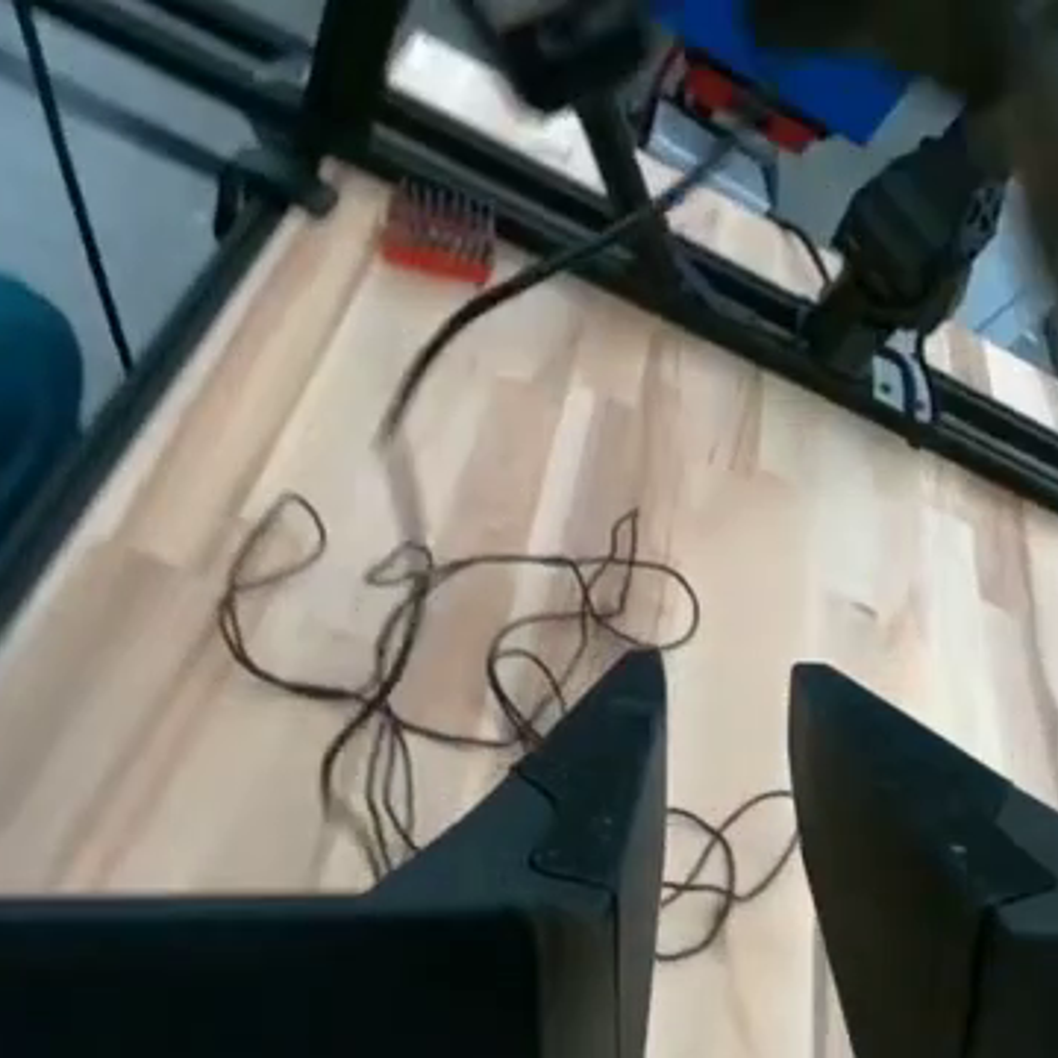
Wider than 2.8 centimeters? I mean the red bit holder. Return a boolean.
true
At what distance from the camera does the red bit holder appear? Use cm. Digits only.
57.2
